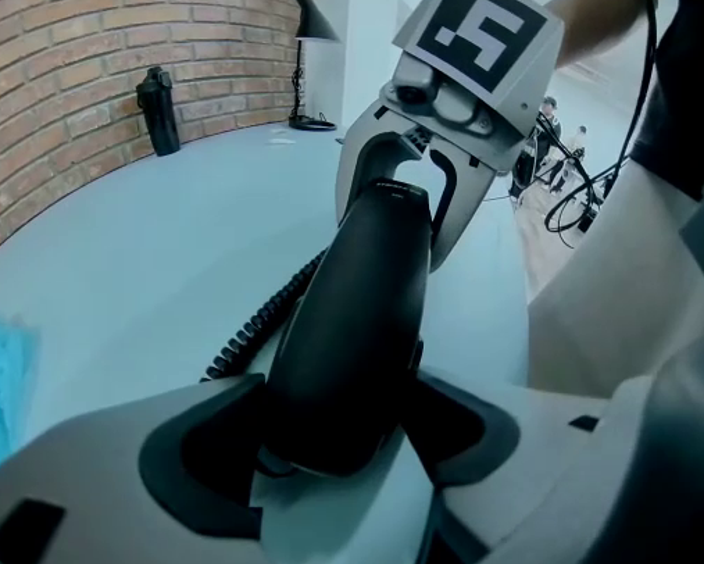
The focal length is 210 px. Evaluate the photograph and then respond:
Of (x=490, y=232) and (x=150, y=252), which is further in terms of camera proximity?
(x=490, y=232)

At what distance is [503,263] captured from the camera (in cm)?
20.9

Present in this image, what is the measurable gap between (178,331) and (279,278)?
0.08 metres

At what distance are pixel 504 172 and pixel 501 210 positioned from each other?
0.26 meters

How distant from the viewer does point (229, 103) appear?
1.511 ft

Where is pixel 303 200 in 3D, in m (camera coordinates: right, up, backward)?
(-0.059, 0.100, -0.240)

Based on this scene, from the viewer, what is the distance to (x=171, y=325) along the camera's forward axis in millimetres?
112

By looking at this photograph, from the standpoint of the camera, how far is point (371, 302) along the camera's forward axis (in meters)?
0.11

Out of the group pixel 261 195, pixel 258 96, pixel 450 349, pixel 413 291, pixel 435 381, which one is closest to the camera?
pixel 435 381

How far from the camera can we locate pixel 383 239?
119 millimetres

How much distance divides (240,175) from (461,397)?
364 millimetres

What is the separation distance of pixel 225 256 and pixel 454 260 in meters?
0.22

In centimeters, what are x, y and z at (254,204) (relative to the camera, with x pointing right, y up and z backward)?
(-11.5, 9.1, -22.3)

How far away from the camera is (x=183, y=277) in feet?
0.46

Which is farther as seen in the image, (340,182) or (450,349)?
(340,182)

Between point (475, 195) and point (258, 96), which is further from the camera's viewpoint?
point (258, 96)

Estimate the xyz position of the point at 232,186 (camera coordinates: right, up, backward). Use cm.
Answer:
(-16.6, 13.3, -24.9)

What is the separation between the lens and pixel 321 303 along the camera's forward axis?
0.345ft

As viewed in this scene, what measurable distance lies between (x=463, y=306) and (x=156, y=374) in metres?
0.22

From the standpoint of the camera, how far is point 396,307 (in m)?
0.11

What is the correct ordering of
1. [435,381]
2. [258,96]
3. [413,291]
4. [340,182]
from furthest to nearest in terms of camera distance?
1. [258,96]
2. [340,182]
3. [413,291]
4. [435,381]

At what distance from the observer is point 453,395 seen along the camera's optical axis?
0.08 m

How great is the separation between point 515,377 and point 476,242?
0.515 ft
